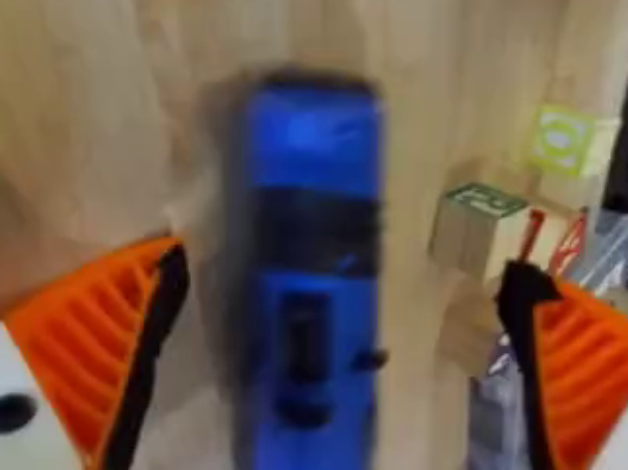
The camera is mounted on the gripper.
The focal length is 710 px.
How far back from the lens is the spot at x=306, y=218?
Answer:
about 7 in
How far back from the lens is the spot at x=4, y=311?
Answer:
about 7 in
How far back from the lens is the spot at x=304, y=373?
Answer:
about 8 in
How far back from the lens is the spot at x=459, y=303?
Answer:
about 14 in
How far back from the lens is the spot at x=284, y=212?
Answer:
about 7 in
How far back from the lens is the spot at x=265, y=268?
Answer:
about 8 in
